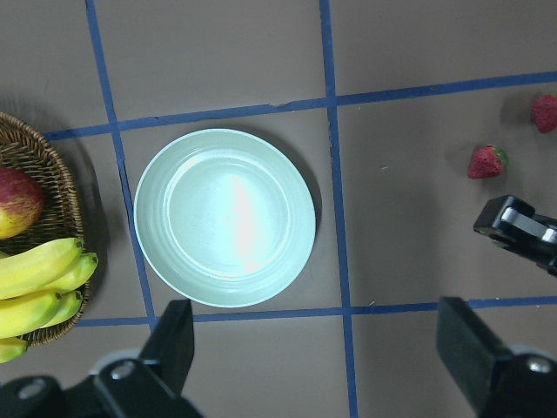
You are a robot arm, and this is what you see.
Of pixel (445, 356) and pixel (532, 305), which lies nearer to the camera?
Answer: pixel (445, 356)
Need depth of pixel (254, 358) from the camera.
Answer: 19.6 in
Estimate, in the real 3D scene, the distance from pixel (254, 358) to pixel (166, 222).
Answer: 7.8 in
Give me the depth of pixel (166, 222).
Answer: 17.9 in
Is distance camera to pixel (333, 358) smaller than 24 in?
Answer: yes
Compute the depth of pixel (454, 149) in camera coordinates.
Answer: 16.3 in
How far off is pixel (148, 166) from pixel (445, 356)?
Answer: 14.2 in
